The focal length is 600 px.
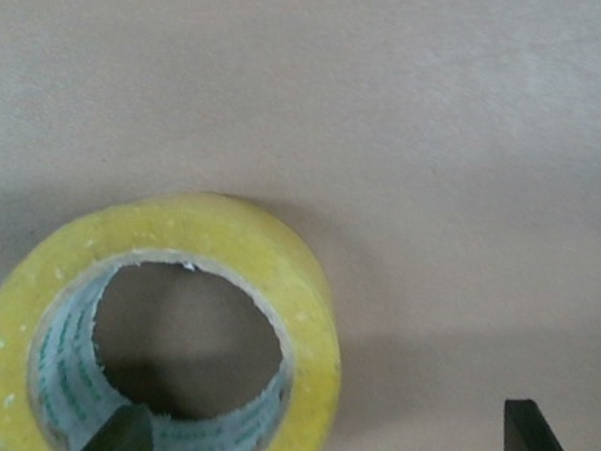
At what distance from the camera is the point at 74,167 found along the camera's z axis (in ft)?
0.756

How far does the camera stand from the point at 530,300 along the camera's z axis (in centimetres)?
23.2

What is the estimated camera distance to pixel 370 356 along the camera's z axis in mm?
237

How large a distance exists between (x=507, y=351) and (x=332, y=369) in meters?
0.085

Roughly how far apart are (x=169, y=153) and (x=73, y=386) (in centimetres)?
8.8

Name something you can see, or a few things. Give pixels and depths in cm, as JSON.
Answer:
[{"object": "tape", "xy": [158, 365], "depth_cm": 24.1}]

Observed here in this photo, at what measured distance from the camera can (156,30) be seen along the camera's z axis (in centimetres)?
22.3

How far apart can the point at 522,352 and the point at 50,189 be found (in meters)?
0.193

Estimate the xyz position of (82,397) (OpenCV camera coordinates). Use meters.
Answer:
(-0.075, 0.060, 0.220)

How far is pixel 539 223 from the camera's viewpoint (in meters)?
0.228

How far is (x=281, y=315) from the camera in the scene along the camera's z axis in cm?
18.7

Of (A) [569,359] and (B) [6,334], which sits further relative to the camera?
(A) [569,359]

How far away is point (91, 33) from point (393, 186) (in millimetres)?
124

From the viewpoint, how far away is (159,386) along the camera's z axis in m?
0.242

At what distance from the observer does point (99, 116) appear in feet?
0.747

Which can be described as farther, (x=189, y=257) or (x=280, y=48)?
(x=280, y=48)

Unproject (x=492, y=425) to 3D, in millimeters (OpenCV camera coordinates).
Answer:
(78, 81, 238)
